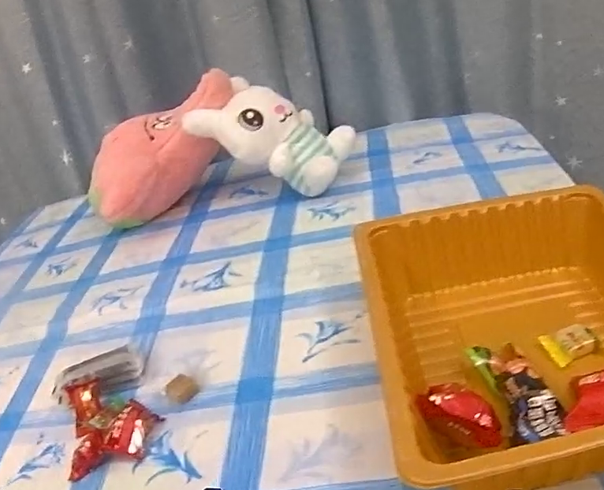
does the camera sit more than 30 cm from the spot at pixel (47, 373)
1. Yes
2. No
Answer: 1
